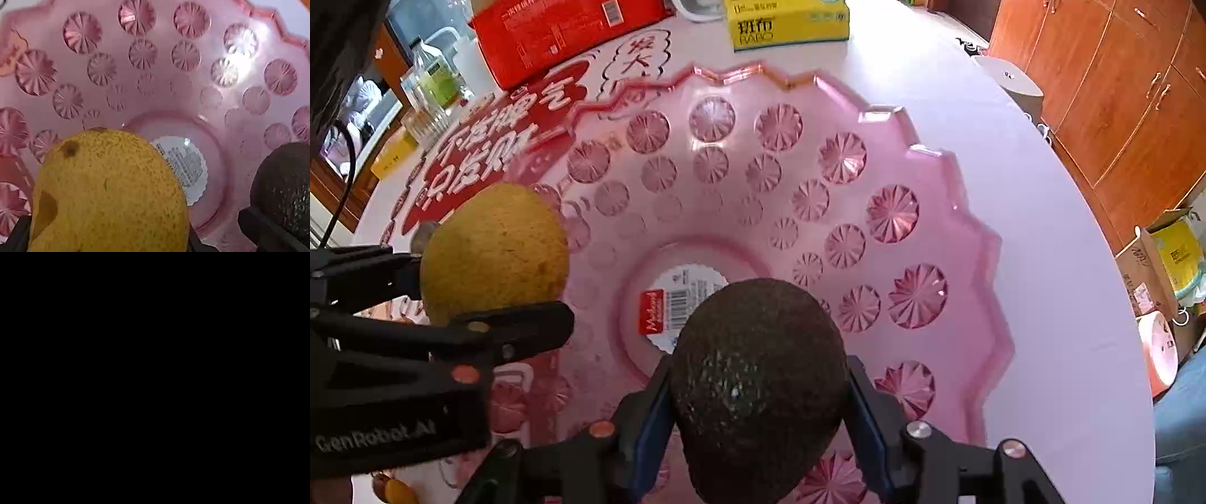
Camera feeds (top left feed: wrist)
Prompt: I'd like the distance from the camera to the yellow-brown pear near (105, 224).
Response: approximately 2.8 inches

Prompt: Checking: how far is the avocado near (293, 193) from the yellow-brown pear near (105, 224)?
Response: approximately 4.0 inches

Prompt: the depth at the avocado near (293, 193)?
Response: approximately 4.8 inches

